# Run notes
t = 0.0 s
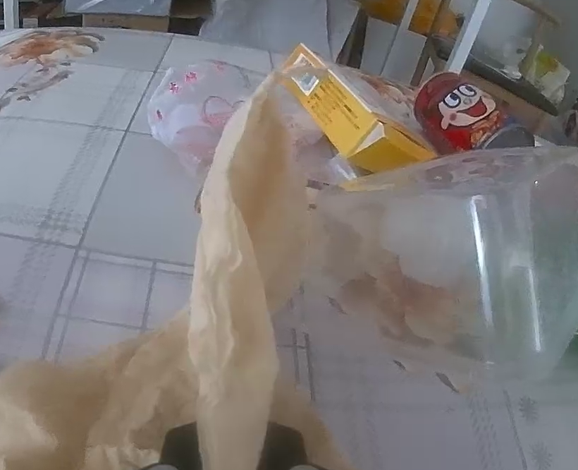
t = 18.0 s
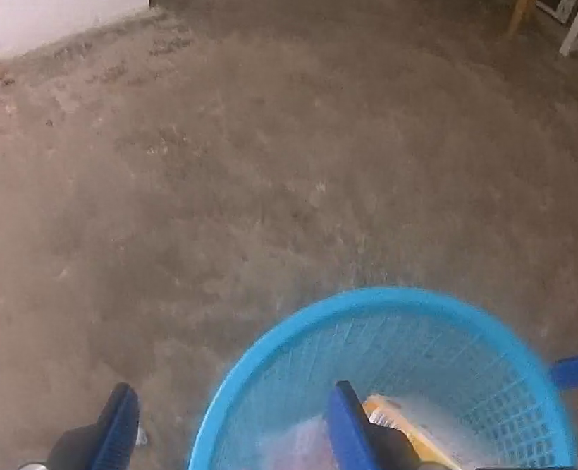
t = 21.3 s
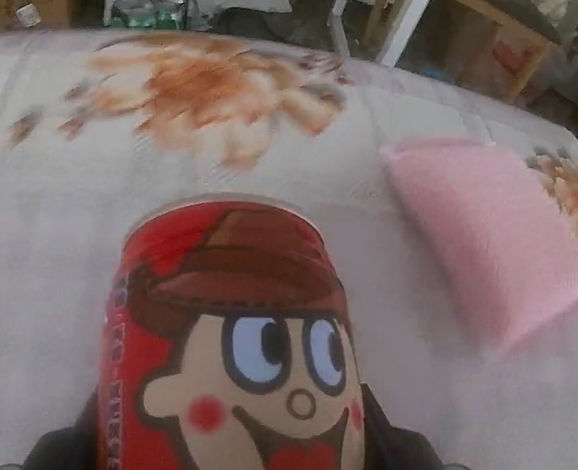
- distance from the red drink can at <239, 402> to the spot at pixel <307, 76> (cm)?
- approximately 21.8 cm
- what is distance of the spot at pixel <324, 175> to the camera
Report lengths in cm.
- approximately 20.8 cm
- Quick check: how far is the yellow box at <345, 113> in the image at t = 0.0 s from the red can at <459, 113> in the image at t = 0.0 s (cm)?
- approximately 11.1 cm
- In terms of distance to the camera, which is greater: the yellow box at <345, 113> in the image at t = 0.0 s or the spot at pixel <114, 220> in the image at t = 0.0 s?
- the yellow box at <345, 113> in the image at t = 0.0 s
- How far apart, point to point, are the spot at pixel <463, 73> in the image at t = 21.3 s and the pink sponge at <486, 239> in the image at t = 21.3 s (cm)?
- approximately 128.1 cm
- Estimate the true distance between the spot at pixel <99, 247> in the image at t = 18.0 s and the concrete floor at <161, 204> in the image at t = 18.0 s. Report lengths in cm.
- approximately 9.8 cm
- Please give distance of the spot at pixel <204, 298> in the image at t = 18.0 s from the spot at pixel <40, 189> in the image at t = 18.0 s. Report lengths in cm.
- approximately 29.1 cm
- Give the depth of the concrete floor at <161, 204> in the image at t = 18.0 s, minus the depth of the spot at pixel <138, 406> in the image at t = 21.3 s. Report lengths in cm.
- 47.0 cm
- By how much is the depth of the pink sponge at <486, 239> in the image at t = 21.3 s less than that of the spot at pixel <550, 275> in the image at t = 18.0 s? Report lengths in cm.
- 40.8 cm
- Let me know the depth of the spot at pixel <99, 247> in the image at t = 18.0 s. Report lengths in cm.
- approximately 49.5 cm
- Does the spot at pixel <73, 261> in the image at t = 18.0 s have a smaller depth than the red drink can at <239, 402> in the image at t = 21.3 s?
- no
